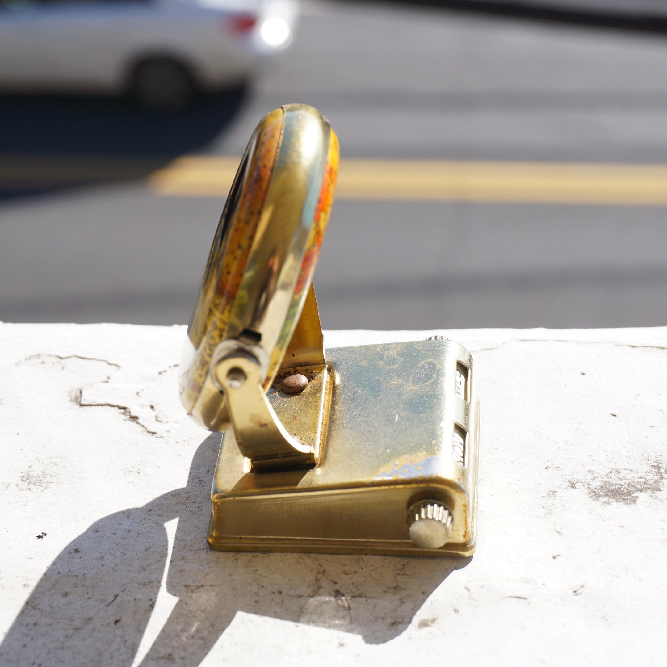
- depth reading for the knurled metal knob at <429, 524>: 22.3 centimeters.
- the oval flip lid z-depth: 20.1 centimeters.
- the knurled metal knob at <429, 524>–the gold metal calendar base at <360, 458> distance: 2.0 centimeters.
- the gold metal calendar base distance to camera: 23.3 centimeters.
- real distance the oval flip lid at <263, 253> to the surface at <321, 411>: 5.5 centimeters.
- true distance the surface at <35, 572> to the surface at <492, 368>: 11.9 centimeters.
